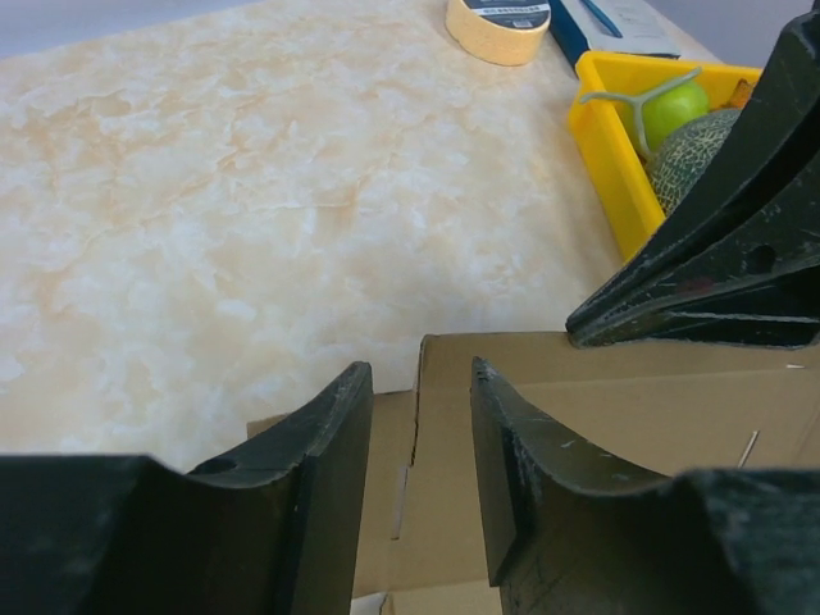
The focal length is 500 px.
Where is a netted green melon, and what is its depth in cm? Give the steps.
Pixel: (684, 154)
Endpoints: (656, 193), (718, 110)
Size in pixels = √((718 - 656)² + (193 - 110)²) = 104 px
Physical size ≈ 7.3 cm
Distance = focal length × physical size / size in pixels = 500 × 7.3 / 104 = 35.1 cm
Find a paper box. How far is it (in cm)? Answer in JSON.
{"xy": [673, 409], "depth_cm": 22.4}
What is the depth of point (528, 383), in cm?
20.1
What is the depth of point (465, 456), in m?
0.22
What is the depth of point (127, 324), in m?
0.30
